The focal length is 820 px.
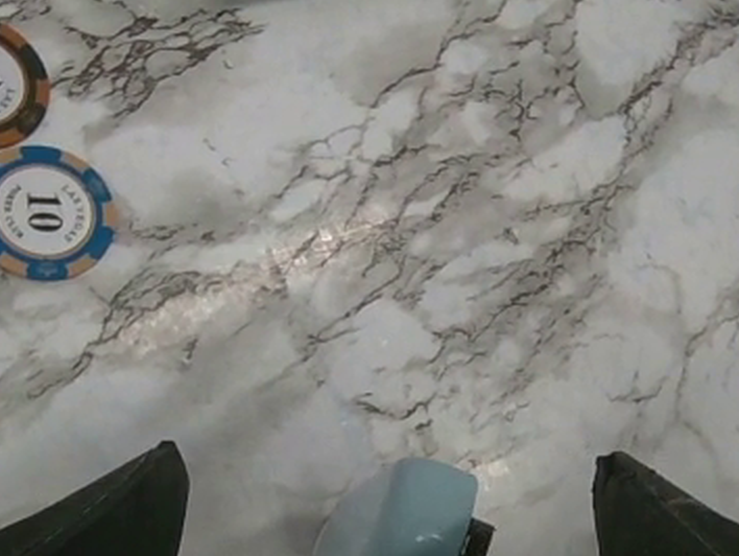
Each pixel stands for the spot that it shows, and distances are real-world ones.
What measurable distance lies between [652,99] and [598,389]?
0.139 metres

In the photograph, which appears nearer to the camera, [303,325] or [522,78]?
[303,325]

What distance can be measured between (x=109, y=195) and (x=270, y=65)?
0.244ft

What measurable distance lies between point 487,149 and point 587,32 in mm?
83

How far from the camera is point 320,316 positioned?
0.278 m

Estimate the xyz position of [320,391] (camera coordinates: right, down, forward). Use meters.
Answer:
(-0.016, 0.038, 0.271)

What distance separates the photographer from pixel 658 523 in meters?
0.106

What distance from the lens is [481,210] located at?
31.6 centimetres

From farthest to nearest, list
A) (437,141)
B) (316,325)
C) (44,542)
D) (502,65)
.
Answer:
(502,65), (437,141), (316,325), (44,542)

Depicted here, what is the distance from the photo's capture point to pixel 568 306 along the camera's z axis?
32.4cm

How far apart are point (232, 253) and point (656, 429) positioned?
0.188 meters

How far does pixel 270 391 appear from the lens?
0.264m

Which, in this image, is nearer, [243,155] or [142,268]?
[142,268]

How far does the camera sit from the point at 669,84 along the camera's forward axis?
0.377 meters

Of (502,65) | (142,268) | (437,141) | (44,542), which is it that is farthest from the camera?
(502,65)

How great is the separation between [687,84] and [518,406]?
18.4 cm

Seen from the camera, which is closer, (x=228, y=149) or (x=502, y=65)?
(x=228, y=149)

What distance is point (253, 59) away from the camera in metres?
0.289

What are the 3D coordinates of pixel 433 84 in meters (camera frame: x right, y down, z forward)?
(0.025, -0.072, 0.319)

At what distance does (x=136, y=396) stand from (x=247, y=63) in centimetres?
11.8

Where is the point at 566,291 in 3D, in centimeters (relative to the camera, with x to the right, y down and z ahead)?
(7.9, 0.6, 32.5)

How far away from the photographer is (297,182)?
285 mm

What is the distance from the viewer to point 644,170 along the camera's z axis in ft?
1.176
